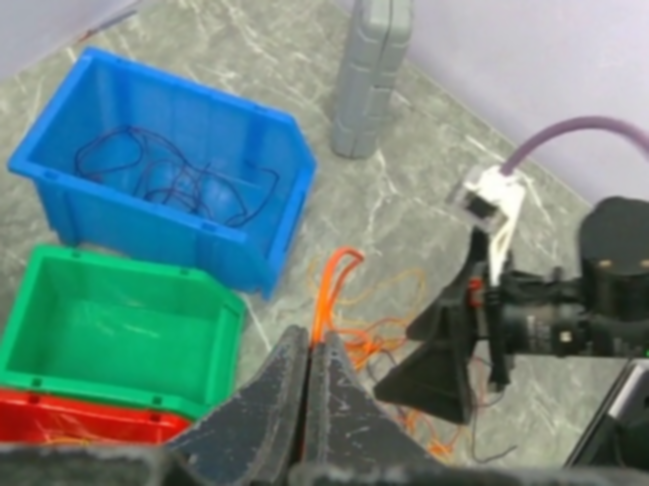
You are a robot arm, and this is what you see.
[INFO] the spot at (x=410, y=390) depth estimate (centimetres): 46.4
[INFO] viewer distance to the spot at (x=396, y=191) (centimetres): 73.9
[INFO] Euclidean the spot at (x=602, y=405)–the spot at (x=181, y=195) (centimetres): 49.0
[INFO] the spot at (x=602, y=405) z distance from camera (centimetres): 64.9
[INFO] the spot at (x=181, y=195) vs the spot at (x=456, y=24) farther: spot at (x=456, y=24)
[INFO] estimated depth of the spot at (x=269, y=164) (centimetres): 66.4
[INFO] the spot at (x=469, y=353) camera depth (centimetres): 42.5
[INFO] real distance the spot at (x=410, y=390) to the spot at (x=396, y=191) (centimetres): 32.3
